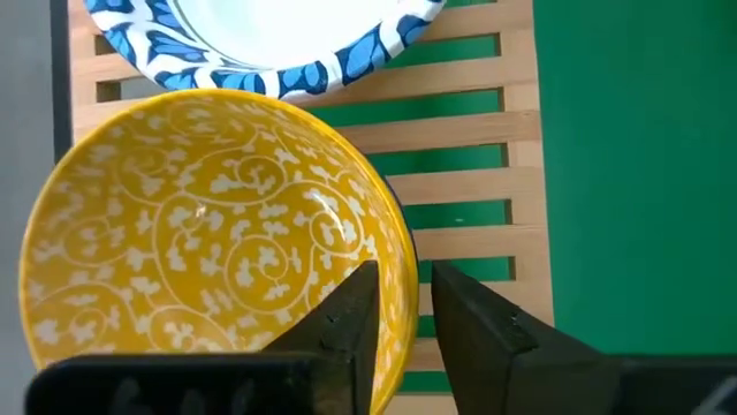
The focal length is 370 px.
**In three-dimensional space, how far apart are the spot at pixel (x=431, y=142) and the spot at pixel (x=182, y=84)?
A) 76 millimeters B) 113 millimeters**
B) 113 millimeters

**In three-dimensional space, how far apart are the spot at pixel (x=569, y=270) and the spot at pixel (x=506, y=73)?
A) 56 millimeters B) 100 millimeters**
B) 100 millimeters

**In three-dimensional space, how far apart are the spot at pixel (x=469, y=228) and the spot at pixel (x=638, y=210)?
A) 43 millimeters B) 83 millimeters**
B) 83 millimeters

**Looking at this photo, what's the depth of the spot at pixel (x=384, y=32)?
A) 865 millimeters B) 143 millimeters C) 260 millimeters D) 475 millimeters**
B) 143 millimeters

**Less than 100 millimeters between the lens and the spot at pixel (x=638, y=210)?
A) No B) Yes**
A) No

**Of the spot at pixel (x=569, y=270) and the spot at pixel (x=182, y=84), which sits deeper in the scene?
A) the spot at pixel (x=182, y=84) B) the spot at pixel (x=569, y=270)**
B) the spot at pixel (x=569, y=270)

